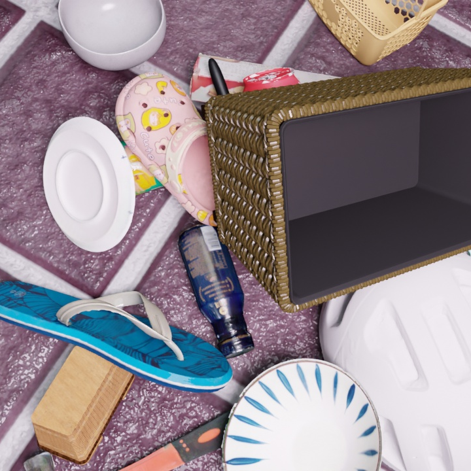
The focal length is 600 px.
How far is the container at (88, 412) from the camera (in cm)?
64.1
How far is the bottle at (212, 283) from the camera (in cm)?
71.2
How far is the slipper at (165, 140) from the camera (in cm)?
67.7
